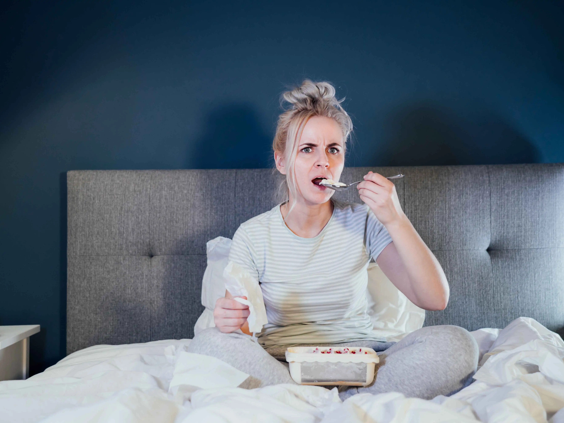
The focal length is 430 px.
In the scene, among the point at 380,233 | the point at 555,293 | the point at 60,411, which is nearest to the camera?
the point at 60,411

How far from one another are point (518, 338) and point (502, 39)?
136 cm

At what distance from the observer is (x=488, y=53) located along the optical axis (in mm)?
1924

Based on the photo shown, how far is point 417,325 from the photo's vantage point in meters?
1.60

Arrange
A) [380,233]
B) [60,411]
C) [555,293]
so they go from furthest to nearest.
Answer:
[555,293]
[380,233]
[60,411]

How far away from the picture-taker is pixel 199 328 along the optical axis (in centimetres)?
154

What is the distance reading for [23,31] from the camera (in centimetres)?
189

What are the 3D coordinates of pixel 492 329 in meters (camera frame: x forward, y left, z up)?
(1.57, -0.78, -0.44)

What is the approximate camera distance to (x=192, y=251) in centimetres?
178

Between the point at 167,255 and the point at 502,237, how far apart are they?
1386 mm

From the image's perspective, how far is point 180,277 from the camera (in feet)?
5.79

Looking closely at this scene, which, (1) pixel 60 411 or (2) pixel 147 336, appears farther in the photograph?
(2) pixel 147 336

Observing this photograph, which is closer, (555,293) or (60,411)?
(60,411)

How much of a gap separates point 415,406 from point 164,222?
1.30 m

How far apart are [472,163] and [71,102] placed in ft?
5.93

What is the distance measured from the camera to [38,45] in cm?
189

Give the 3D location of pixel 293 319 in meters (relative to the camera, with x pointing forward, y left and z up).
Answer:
(1.28, -0.03, -0.32)

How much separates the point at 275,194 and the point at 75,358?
94 centimetres

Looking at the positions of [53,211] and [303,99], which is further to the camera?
[53,211]

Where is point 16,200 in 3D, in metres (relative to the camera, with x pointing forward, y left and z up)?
(1.86, 1.15, 0.05)

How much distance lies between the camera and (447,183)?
177 cm

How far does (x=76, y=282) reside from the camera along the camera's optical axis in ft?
5.74

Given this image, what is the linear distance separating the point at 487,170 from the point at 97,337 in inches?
68.8
